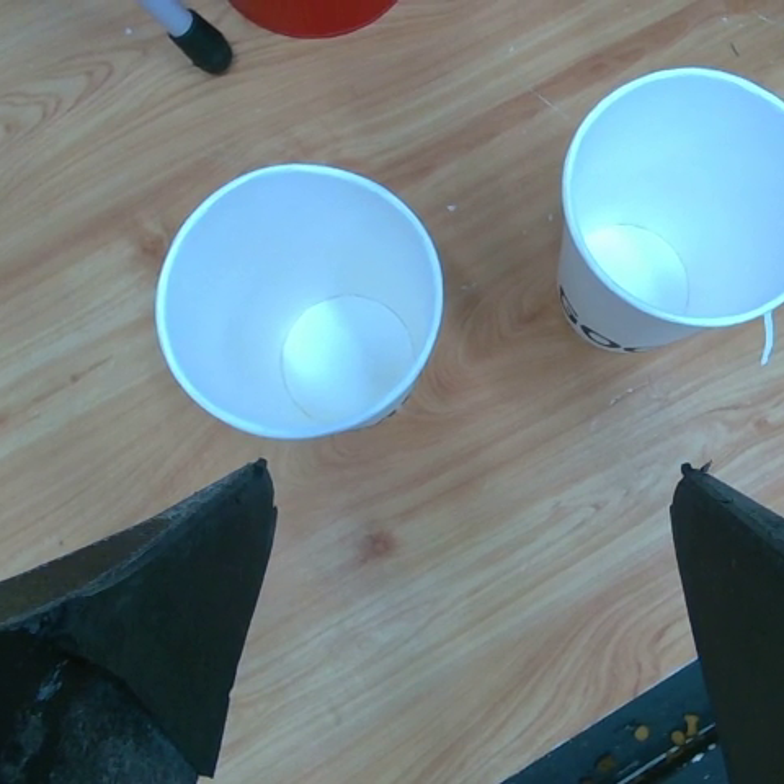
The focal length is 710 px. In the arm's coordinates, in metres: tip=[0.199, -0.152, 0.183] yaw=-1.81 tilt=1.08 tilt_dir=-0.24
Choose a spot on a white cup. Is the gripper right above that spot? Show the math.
White cup: at (694, 167)
Going straight down, the gripper lands at: (469, 507)
Offset right in the picture ≈ 0.086 m
Offset up in the picture ≈ 0.129 m
Picture right, in the arm's axes = (cos(yaw), sin(yaw)) = (cos(-1.81), sin(-1.81)) = (-0.237, -0.972)
Picture up, in the arm's axes = (-sin(yaw), cos(yaw)) = (0.972, -0.237)
Move = offset right · picture right + offset up · picture up = 0.086 · (-0.237, -0.972) + 0.129 · (0.972, -0.237) = (0.105, -0.114) m
Target = tip + move = (0.199, -0.152) + (0.105, -0.114) = (0.304, -0.266) m
Length of the move = √(0.105² + (-0.114)²) = 0.155 m
Lined up (within 0.02 m)? 0.155 ≥ 0.02, so no
